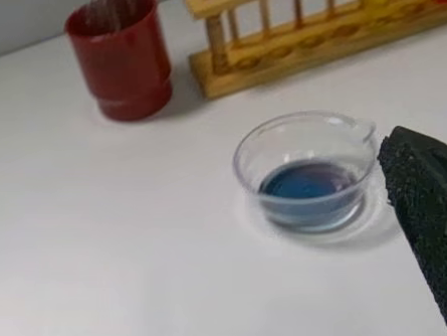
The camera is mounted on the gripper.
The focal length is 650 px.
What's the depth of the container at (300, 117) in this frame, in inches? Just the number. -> 18.1
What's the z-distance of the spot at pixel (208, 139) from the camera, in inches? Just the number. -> 20.6
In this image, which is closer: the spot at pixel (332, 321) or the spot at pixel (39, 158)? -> spot at pixel (332, 321)
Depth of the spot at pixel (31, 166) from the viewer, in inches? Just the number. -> 21.1
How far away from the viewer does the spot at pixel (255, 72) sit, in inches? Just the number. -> 22.1
